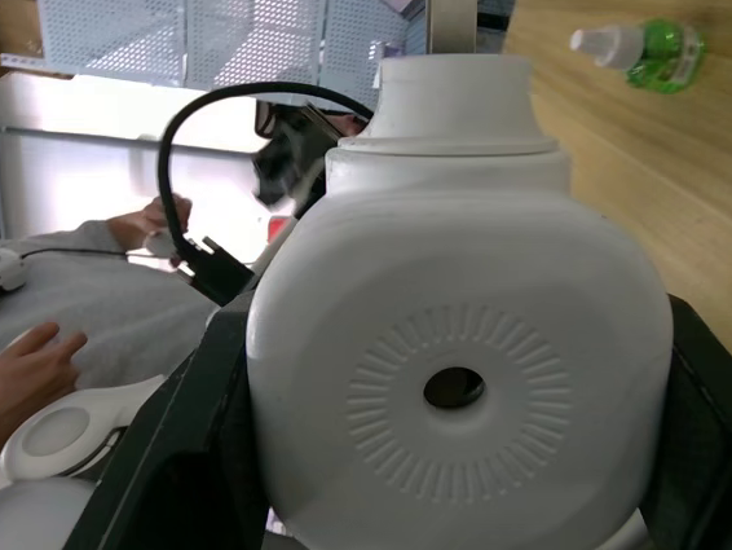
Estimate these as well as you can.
In camera coordinates, the bottle located at (x=660, y=52) has a depth of thirty-three centimetres.
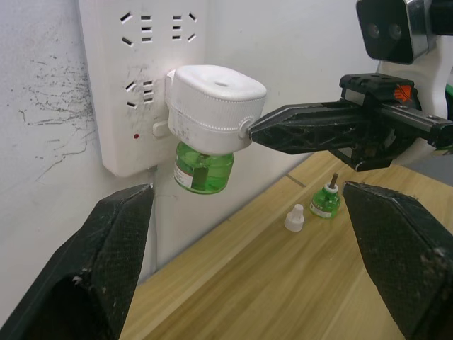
In camera coordinates, the green bottle located at (x=202, y=173) has a depth of eighteen centimetres.
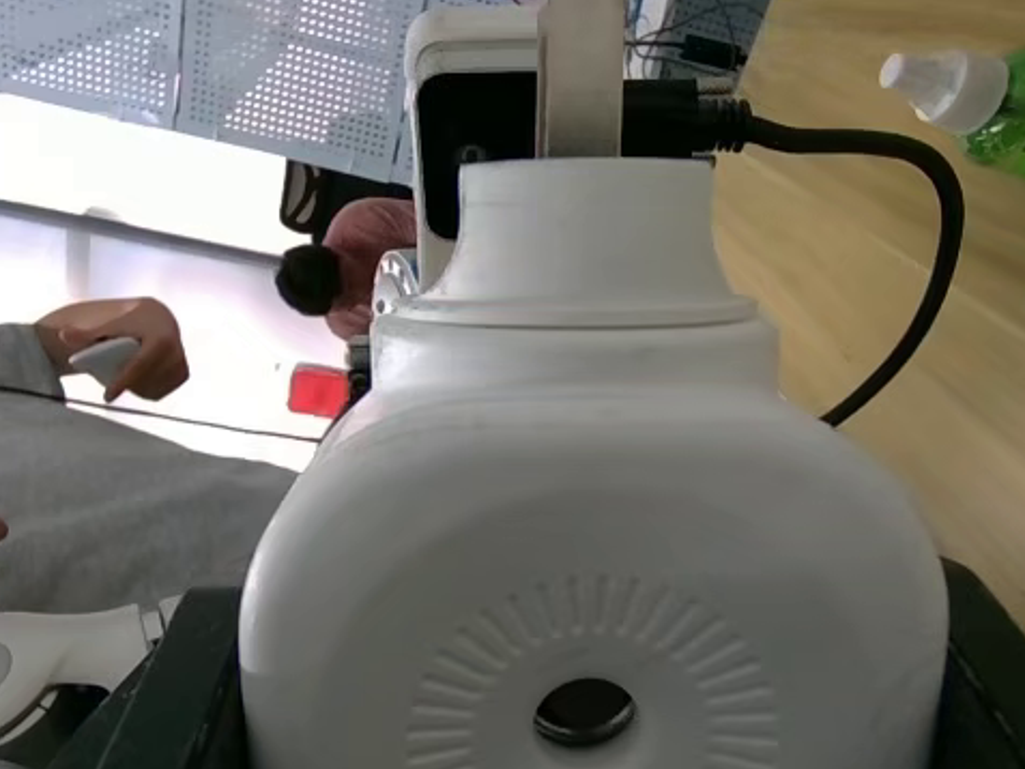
In camera coordinates, the white cap has a depth of thirty-two centimetres.
